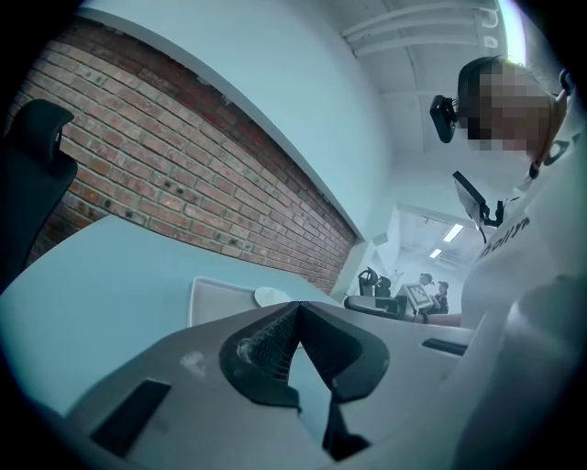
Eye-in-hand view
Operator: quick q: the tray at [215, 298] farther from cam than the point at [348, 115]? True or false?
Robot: false
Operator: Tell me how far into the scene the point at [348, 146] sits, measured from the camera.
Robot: Around 94.4 cm.
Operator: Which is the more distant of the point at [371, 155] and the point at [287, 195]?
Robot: The point at [371, 155] is more distant.
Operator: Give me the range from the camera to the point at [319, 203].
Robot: It's 110.9 cm away.
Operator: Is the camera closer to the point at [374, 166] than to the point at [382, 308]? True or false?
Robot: false
